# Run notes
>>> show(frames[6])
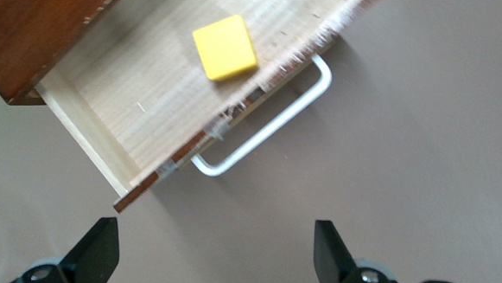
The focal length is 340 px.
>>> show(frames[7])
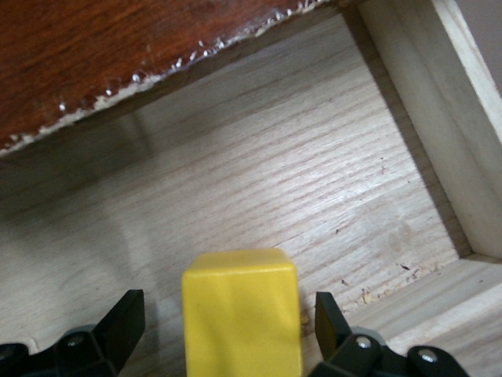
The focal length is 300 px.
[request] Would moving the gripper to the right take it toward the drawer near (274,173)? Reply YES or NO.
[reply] YES
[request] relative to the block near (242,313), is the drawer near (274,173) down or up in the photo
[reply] up
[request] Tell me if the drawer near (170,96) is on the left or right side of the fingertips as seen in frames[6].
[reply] left
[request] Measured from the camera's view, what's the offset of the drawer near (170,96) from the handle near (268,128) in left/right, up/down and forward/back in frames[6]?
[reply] left: 10.6 centimeters, then up: 3.3 centimeters, then forward: 4.3 centimeters
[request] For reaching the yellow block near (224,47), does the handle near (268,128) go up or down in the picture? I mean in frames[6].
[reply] up
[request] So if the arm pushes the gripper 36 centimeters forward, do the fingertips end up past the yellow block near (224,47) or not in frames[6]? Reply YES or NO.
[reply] YES
